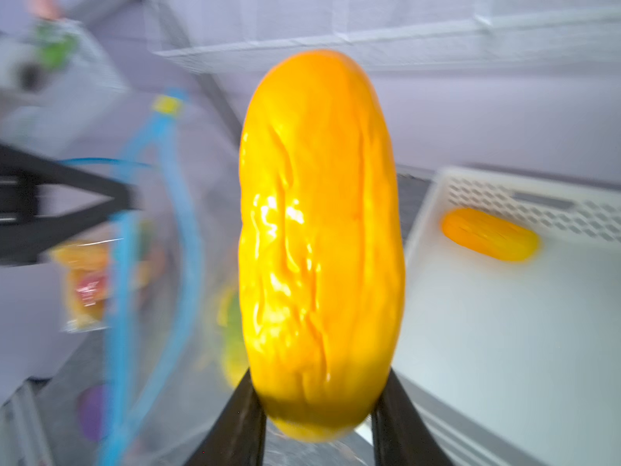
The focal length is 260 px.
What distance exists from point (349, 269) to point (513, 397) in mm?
346

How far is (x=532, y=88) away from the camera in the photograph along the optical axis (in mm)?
306

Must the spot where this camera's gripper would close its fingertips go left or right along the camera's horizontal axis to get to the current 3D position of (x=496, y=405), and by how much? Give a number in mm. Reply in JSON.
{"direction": "right", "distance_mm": 204}

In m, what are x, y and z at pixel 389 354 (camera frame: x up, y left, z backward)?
(-0.030, -0.021, -0.070)

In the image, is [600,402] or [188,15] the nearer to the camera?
[600,402]

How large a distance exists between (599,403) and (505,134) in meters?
0.31

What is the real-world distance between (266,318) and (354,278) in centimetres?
2.5

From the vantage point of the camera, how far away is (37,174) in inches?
6.55

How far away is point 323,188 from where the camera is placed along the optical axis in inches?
2.57

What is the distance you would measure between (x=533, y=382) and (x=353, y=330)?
347 mm

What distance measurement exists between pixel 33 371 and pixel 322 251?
0.82 m

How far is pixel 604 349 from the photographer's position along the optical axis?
278mm

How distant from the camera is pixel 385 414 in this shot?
6.6cm

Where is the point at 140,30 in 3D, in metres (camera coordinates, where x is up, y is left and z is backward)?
(0.394, 0.354, -0.540)

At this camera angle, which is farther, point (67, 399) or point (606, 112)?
point (67, 399)

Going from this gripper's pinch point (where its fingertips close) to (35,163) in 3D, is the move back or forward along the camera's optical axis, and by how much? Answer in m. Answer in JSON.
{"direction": "forward", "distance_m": 0.069}

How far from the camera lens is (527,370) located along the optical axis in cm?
29.3

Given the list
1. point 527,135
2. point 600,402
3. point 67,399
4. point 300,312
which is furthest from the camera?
point 67,399

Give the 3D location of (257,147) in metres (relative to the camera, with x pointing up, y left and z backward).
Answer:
(0.021, 0.014, -0.069)

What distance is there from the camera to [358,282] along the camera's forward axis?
66 millimetres

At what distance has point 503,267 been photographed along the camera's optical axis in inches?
13.90

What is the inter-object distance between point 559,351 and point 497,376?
0.234ft

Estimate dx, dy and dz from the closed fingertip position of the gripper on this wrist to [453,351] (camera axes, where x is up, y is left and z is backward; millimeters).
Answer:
(-90, -178, -232)

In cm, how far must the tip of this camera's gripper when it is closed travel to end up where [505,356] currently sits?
32.3

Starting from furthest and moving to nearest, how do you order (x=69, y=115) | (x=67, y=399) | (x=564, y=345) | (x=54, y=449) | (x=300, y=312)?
1. (x=67, y=399)
2. (x=54, y=449)
3. (x=69, y=115)
4. (x=564, y=345)
5. (x=300, y=312)

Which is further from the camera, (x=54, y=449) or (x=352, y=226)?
(x=54, y=449)

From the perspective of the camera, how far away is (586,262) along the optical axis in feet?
1.04
